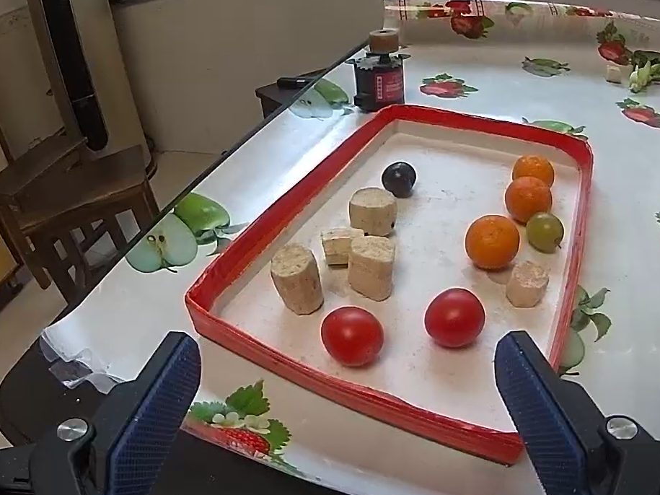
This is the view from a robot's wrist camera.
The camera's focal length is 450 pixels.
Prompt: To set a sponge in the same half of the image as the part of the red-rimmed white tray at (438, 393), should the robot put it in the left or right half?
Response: right

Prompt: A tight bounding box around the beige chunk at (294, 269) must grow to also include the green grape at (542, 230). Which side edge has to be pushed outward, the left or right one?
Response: right

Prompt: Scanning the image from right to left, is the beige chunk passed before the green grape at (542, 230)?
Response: no

